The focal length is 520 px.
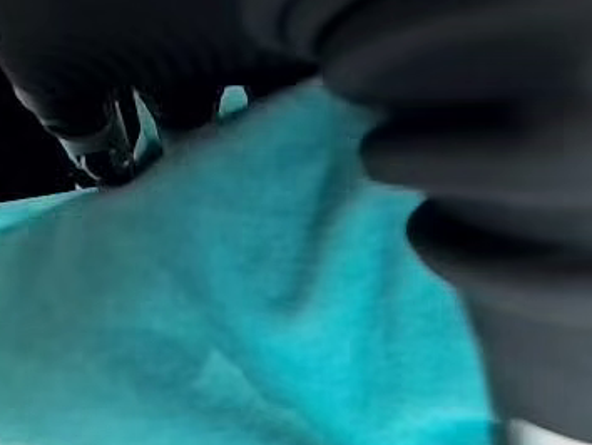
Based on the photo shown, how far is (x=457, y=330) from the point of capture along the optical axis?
91 millimetres

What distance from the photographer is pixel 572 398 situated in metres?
0.07

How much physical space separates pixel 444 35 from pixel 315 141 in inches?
1.67

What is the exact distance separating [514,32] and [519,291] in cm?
2.9

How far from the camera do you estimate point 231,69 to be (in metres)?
0.09

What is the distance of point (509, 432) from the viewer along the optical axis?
0.262 ft

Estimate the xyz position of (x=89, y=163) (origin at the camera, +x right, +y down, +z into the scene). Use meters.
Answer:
(-0.046, -0.013, 0.117)

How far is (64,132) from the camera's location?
114mm

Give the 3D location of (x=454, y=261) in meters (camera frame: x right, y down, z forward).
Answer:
(0.021, 0.005, 0.070)

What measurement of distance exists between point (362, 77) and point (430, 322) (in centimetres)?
4.4

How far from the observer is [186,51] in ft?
0.29

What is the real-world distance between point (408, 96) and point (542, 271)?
2.6cm

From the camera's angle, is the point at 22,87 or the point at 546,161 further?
the point at 22,87

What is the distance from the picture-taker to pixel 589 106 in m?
0.06

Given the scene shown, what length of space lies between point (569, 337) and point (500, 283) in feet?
0.03

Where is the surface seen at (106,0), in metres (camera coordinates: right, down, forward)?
(-0.027, -0.030, 0.077)

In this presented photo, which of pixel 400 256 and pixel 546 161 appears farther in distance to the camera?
pixel 400 256

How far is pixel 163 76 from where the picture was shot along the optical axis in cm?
9.5

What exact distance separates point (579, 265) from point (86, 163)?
98 mm

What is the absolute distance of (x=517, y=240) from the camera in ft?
0.21

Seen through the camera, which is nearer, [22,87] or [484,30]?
[484,30]
